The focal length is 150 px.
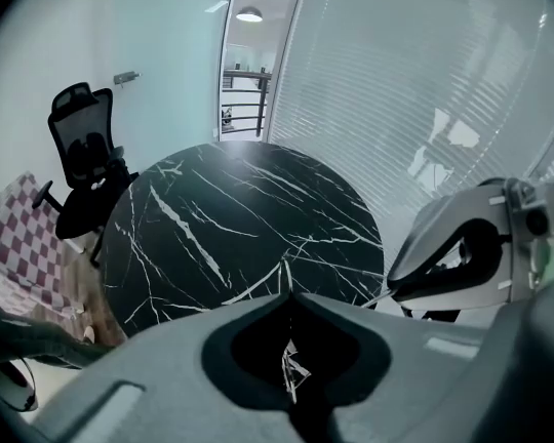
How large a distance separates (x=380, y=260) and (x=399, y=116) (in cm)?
48.3

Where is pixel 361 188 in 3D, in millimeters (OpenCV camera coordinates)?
(361, -144, 596)

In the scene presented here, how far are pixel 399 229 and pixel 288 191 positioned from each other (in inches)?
19.00

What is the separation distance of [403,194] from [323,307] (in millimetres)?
606

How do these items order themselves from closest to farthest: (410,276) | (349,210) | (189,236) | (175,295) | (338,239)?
(410,276) < (175,295) < (189,236) < (338,239) < (349,210)

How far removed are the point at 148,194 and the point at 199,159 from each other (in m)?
0.221

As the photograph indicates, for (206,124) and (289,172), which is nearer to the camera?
(289,172)

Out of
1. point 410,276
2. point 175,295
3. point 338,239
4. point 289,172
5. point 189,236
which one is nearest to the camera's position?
point 410,276

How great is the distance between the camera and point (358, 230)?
422 mm

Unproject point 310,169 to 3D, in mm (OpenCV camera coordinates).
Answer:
(130, -206, 584)

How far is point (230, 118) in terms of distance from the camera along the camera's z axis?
171.9cm

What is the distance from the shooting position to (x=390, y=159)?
17.94 inches

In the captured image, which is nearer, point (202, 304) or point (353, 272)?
point (202, 304)

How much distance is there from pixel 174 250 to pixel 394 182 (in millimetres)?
712

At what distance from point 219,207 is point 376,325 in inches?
15.74

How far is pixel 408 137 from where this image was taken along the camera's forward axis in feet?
1.226

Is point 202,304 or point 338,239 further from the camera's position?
point 338,239

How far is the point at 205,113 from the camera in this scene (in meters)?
1.350

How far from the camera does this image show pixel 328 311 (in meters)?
0.075

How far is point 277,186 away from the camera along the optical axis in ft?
1.592

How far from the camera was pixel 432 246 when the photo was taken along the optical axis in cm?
7.5

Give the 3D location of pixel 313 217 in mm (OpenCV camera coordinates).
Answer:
(102, -10, 424)

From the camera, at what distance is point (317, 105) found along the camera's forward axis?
58.3cm
